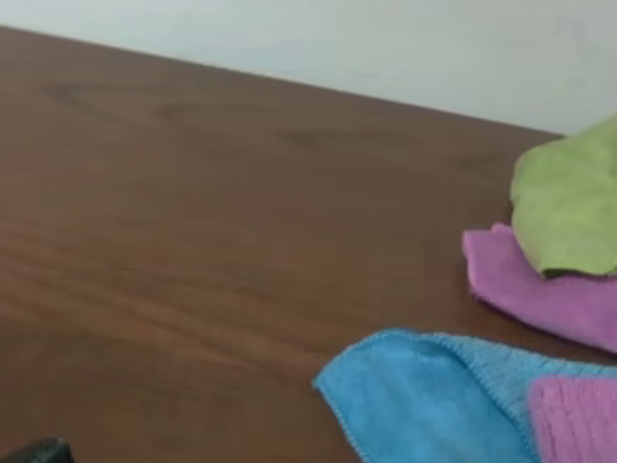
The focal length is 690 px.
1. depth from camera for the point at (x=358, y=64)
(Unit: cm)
61.5 cm.
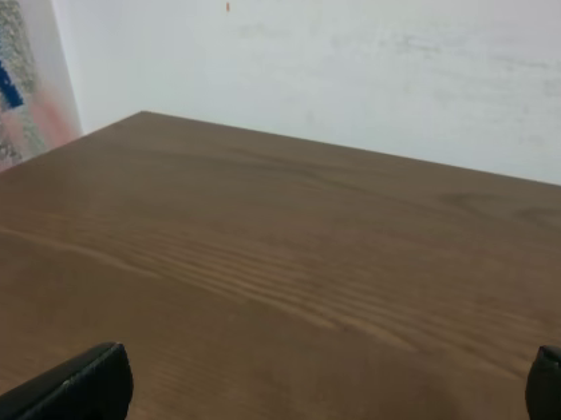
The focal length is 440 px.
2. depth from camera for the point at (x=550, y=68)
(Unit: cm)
51.3 cm.
